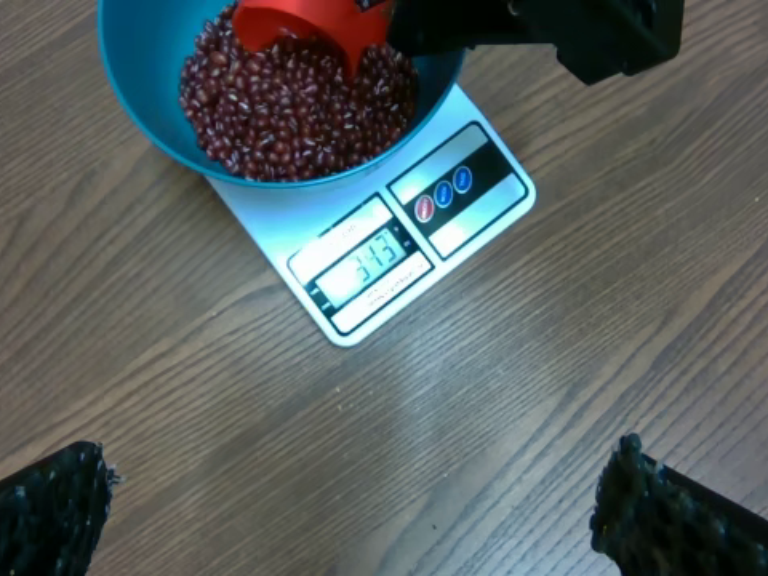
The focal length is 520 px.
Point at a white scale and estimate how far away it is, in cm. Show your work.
Location: (362, 237)
Edge pixels: (275, 268), (480, 113)
Size in pixels = √((480 − 275)² + (268 − 113)²) = 257 px
Actual size ≈ 15.2 cm
Depth = focal length × actual size ÷ size in pixels = 520 × 15.2 ÷ 257 = 30.8 cm
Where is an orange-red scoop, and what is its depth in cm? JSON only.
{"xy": [298, 23], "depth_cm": 25.9}
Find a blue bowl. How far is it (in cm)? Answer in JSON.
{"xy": [148, 29], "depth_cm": 25.7}
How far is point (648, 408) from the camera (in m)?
0.309
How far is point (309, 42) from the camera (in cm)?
27.5
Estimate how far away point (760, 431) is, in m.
0.307
